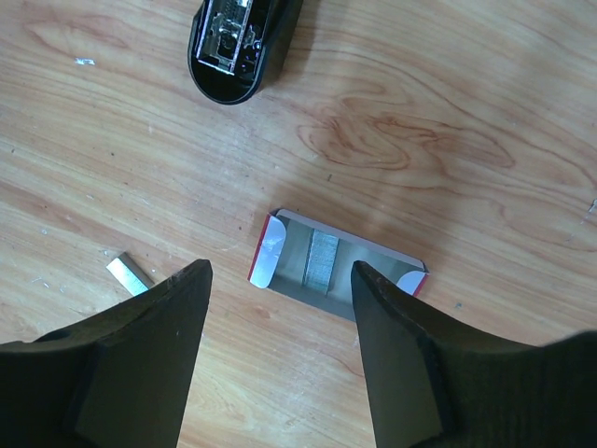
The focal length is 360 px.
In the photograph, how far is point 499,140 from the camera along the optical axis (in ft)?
0.433

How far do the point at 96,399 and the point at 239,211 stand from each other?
11.2 cm

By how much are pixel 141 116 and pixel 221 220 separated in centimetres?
5.9

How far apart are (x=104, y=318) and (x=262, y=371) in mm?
143

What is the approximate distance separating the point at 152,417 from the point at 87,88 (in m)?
0.143

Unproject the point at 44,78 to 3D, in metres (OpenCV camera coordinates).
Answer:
(-0.116, -0.066, 0.165)

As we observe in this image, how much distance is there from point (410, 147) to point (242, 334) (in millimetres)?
133

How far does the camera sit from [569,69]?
11.8cm

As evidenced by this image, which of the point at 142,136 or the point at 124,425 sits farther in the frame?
the point at 142,136

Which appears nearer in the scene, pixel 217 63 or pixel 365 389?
pixel 217 63

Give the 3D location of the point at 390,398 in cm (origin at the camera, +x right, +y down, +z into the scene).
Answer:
(2.4, 4.5, 9.2)

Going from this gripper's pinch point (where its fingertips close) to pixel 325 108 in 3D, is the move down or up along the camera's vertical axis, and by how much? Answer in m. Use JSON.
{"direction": "up", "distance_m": 0.064}

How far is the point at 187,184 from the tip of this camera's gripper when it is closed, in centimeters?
6.1

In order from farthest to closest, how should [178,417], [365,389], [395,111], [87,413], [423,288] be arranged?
[365,389]
[423,288]
[395,111]
[178,417]
[87,413]

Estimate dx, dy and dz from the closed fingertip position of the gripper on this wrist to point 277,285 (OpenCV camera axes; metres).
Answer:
(-0.002, 0.011, 0.027)

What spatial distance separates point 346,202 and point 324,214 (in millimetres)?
12

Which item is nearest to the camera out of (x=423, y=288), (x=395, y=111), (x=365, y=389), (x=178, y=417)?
(x=178, y=417)

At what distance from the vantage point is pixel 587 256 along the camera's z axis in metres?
0.142

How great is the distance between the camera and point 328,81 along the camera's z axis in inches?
5.41

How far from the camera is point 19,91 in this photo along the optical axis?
6.73 inches

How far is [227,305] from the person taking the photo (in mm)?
196

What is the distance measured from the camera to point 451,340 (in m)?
0.072

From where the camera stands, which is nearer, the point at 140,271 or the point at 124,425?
the point at 124,425

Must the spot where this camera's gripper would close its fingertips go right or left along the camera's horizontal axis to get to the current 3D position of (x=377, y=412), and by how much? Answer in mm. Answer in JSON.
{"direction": "right", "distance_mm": 30}

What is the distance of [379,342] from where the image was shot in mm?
104

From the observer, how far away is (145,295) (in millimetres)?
103

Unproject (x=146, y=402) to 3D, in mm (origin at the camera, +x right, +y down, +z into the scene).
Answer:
(-36, 43, 86)
